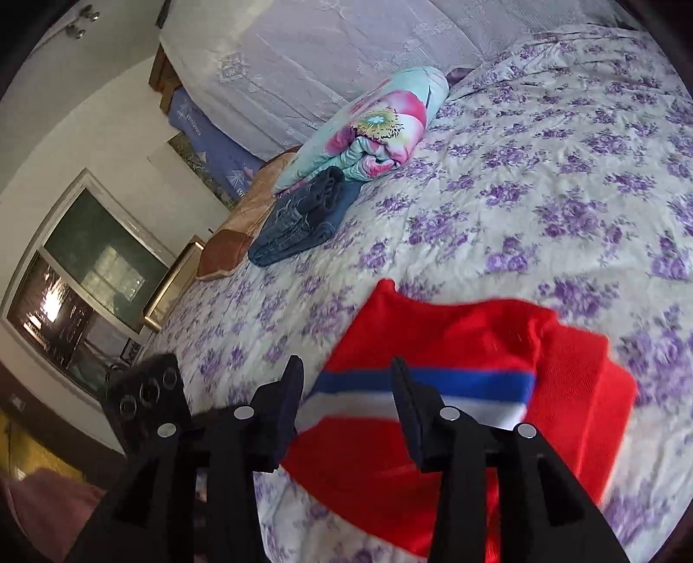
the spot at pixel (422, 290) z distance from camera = 25 centimetres
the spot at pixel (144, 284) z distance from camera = 141 centimetres
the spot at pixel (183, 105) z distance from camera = 106 centimetres
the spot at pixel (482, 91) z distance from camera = 43 centimetres
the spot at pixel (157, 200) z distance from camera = 133 centimetres
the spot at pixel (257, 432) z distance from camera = 7 centimetres
